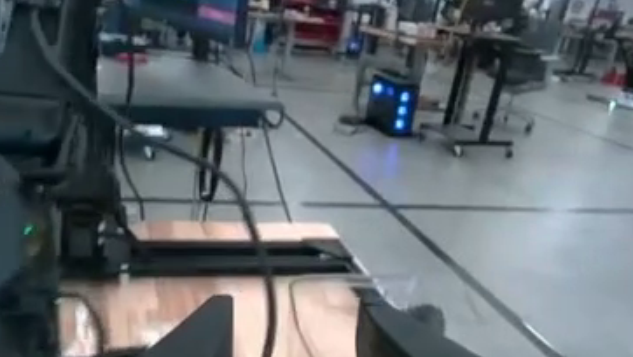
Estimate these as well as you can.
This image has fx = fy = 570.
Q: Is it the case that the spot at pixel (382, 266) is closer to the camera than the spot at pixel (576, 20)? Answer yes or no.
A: Yes
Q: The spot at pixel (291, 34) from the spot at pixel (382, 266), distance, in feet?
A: 11.4 feet
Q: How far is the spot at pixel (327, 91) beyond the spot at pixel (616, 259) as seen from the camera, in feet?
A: 8.4 feet
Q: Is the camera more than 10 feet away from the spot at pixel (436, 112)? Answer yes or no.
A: Yes
